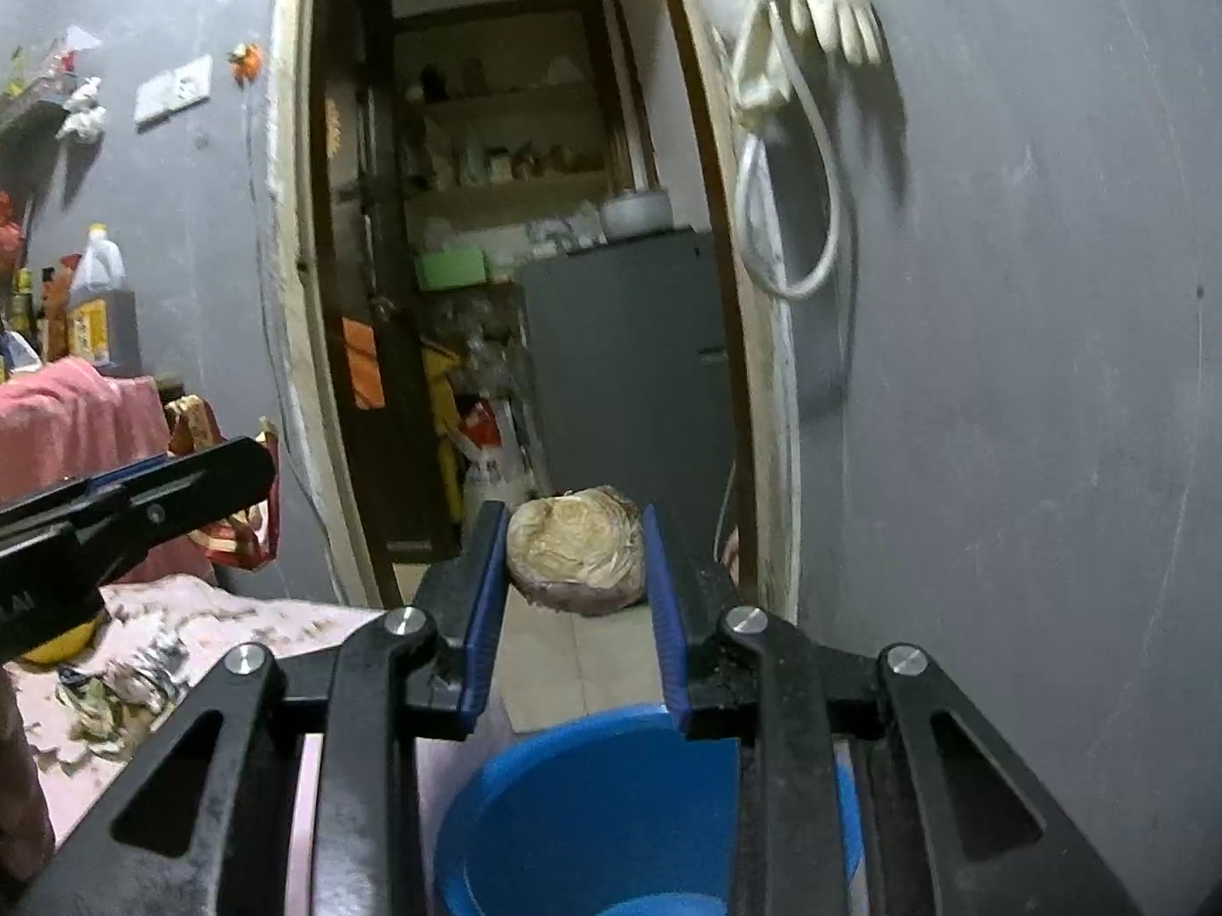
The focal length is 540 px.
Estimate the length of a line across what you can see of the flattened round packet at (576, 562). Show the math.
True size ≈ 2.8 cm
Edge pixels: (569, 492), (582, 616)
Size in pixels = √((582 − 569)² + (616 − 492)²) = 125 px
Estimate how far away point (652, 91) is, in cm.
161.5
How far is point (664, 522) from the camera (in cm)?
11.2
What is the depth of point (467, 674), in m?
0.073
